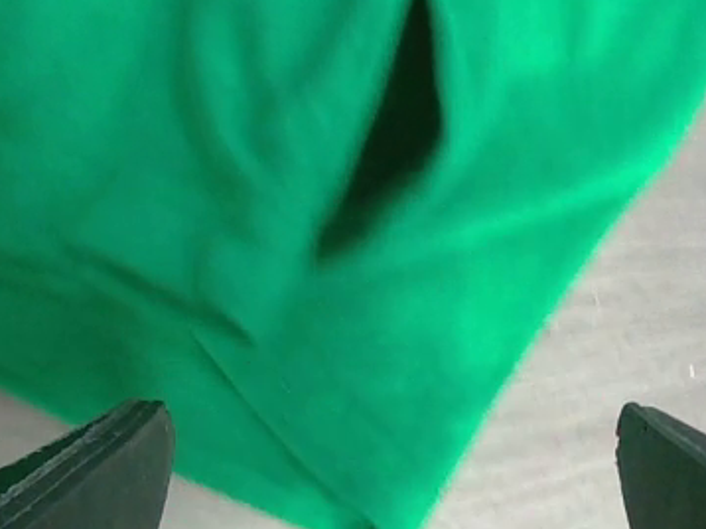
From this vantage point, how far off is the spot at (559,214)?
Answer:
around 20.3 cm
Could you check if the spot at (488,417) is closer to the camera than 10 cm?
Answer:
no
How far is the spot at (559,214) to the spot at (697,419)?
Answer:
around 10.7 cm
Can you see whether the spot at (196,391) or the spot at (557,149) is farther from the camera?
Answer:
the spot at (557,149)
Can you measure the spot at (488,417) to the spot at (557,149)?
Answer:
around 7.4 cm
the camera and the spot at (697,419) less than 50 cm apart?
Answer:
yes
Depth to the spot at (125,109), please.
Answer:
around 14.7 cm
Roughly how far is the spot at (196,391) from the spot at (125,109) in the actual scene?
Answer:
around 5.8 cm
